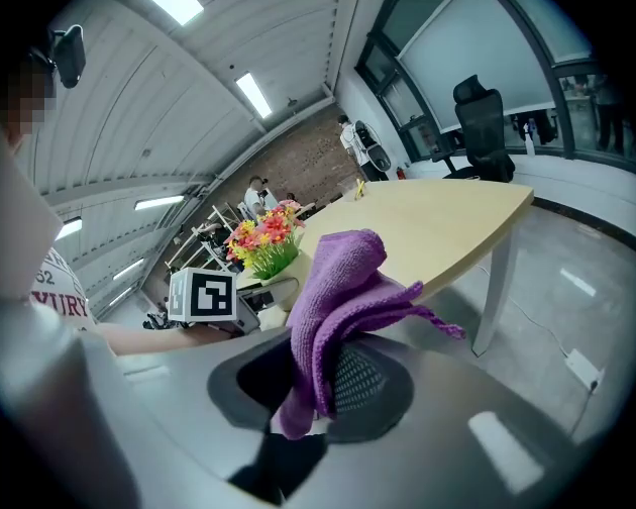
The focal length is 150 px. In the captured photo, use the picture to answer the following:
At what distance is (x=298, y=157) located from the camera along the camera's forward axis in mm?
3444

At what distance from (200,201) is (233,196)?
1.146 m

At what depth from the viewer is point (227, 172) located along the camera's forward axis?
3244mm

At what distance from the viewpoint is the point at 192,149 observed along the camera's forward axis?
2021 mm

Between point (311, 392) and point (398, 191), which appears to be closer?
point (311, 392)

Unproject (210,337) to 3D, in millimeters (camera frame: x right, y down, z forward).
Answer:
(-142, 112, 162)

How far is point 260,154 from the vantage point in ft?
11.084

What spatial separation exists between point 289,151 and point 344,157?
141.2cm

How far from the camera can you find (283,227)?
0.268 m

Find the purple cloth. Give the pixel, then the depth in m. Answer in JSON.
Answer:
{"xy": [341, 284], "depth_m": 0.079}

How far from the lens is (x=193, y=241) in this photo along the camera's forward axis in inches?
148.93

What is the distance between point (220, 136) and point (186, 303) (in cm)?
371.6

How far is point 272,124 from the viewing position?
2.864 m

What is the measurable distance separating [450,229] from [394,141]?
320.4 cm

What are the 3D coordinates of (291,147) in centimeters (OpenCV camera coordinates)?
(-66.0, -269.8, 335.1)

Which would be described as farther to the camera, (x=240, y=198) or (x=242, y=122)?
(x=240, y=198)

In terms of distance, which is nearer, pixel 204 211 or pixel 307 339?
pixel 307 339

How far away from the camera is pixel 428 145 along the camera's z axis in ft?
6.477
